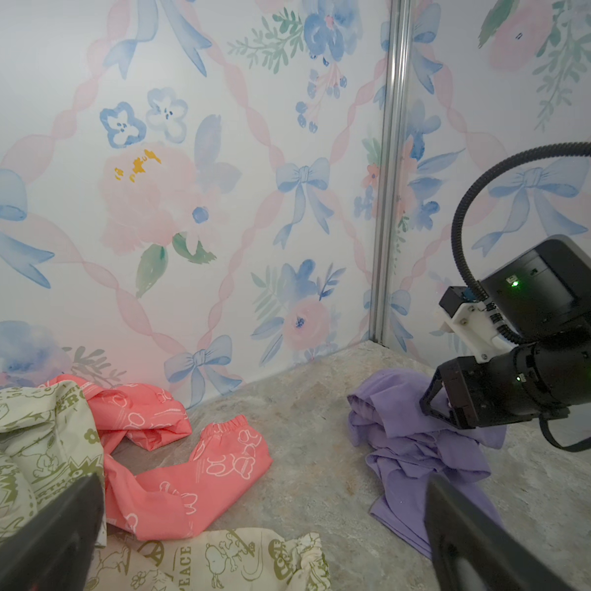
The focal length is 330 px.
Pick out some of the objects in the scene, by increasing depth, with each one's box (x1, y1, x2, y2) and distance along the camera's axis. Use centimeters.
1. green patterned cloth: [85, 528, 331, 591]; 36.6 cm
2. red cloth: [43, 374, 272, 540]; 39.3 cm

